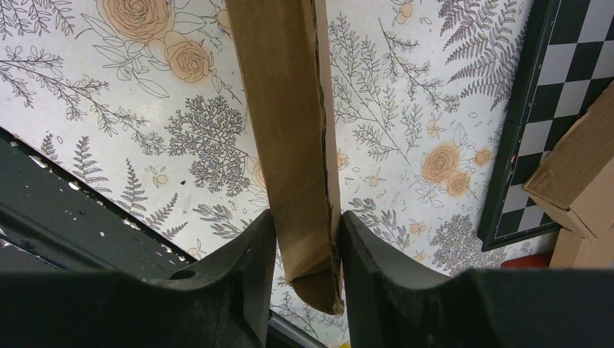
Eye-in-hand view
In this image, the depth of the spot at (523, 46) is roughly 292mm.
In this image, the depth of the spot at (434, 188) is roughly 335mm.
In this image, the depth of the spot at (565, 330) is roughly 30mm.
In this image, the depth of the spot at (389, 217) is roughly 332mm.
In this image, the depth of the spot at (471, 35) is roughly 273mm.
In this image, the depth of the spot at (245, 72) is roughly 107mm.
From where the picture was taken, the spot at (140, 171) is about 232mm away.
